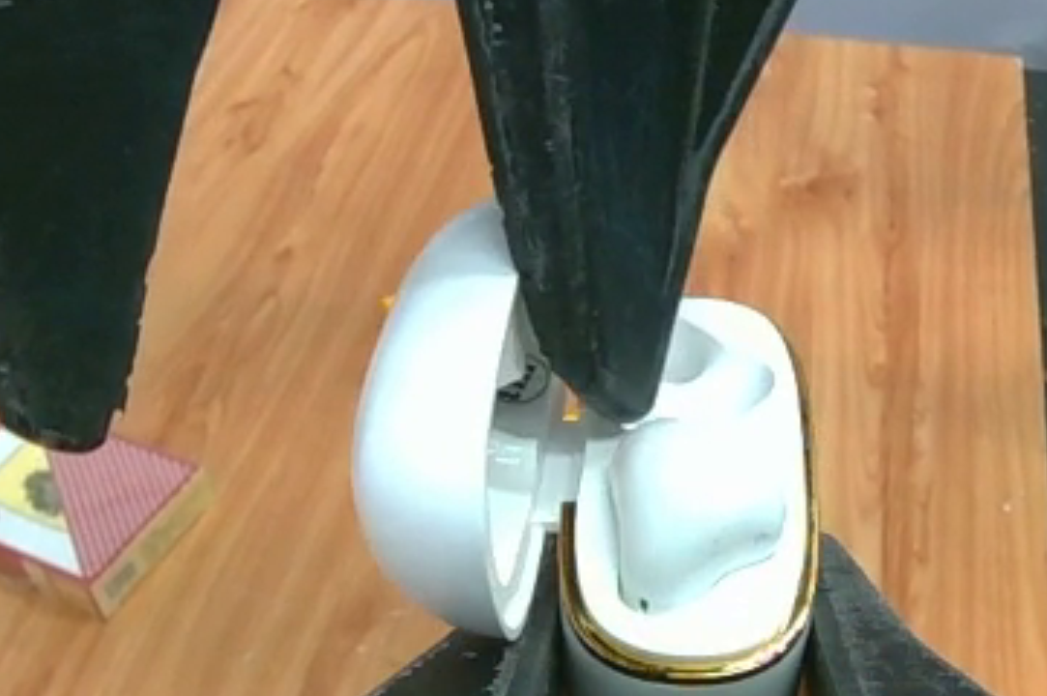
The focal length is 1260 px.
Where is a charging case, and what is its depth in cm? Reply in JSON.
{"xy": [639, 503], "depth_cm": 10.5}
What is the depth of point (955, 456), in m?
0.539
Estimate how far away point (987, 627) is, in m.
0.478
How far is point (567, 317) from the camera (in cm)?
11.0
